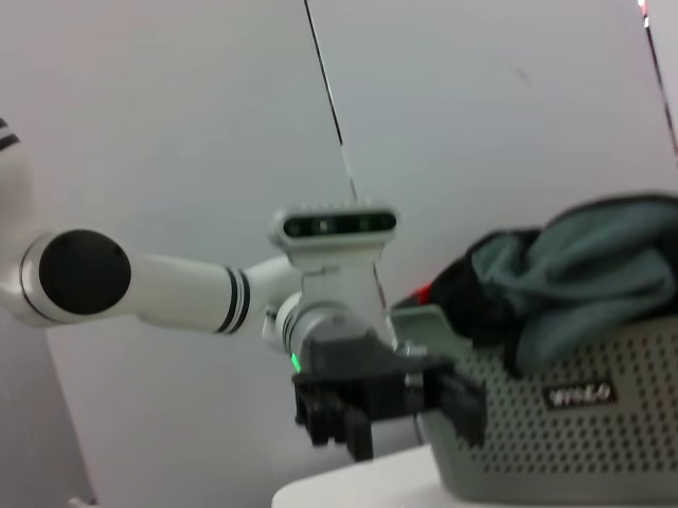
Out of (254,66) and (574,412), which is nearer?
(574,412)

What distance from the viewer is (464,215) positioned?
2.491ft

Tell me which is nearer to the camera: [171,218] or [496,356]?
[496,356]

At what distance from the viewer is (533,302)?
0.506 m

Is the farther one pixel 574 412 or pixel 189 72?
pixel 189 72

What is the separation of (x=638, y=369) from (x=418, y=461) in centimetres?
29.8

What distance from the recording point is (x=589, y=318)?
48.8 cm

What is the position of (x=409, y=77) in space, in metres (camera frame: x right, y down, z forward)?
(0.074, -0.208, 0.752)

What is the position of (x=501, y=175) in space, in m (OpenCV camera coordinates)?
(0.183, -0.095, 0.759)

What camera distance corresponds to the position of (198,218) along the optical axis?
2.474 ft

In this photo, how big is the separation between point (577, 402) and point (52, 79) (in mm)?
644

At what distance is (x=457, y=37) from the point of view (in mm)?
749

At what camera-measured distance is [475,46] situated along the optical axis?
75.0cm

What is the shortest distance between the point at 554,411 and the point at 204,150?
1.566 feet

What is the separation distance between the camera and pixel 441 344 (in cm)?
56.1

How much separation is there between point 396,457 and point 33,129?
558 mm

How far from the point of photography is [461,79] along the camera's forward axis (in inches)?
29.63

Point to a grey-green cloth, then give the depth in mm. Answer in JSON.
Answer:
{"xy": [583, 291], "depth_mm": 489}
